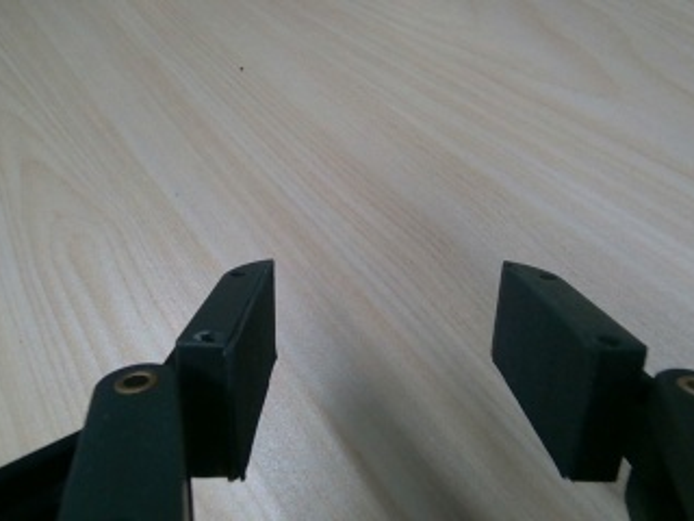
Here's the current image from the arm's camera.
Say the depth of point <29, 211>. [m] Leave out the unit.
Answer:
0.18
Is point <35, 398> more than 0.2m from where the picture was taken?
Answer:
no
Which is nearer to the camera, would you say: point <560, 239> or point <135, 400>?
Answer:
point <135, 400>
